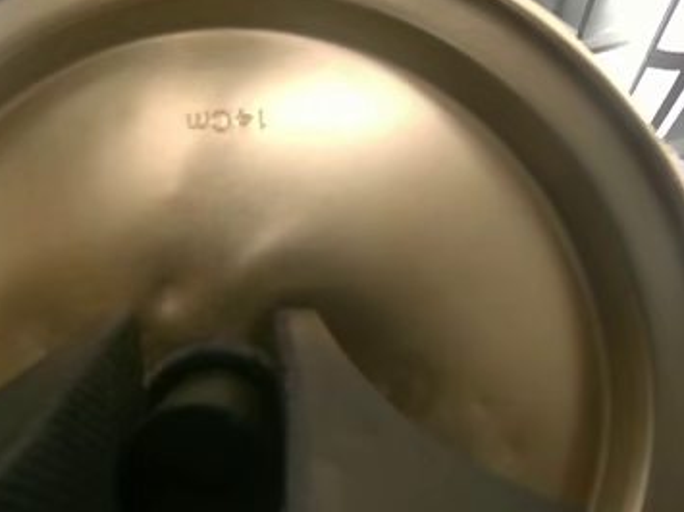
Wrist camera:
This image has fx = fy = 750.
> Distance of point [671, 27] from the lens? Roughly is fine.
about 1.94 m
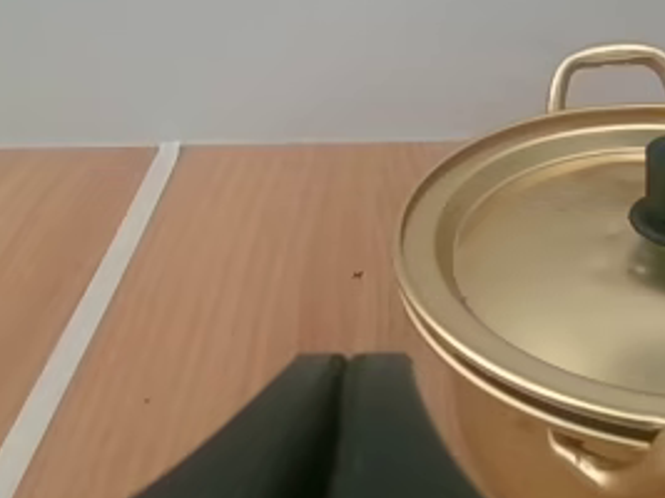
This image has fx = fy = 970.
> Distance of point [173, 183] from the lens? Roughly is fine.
about 0.48 m
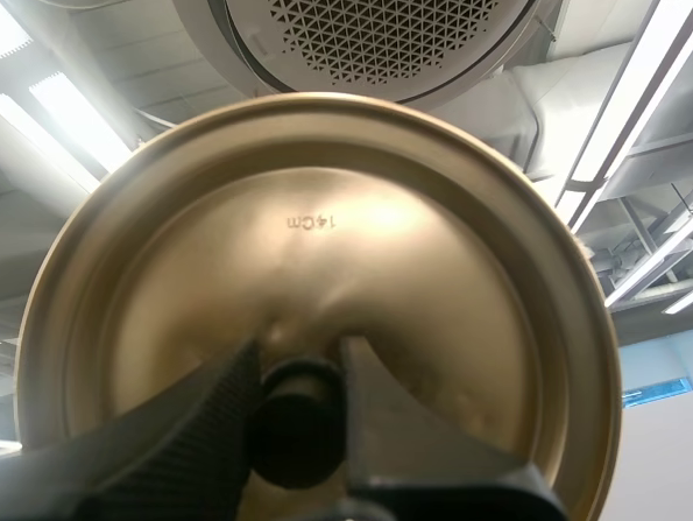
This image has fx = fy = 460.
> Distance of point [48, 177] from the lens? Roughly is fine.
about 1.99 m
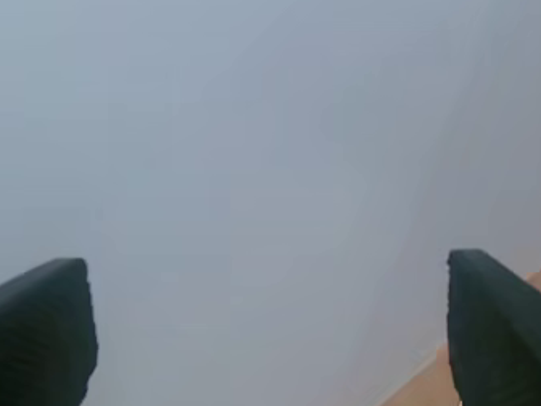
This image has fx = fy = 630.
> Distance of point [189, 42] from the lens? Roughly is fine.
about 0.37 m
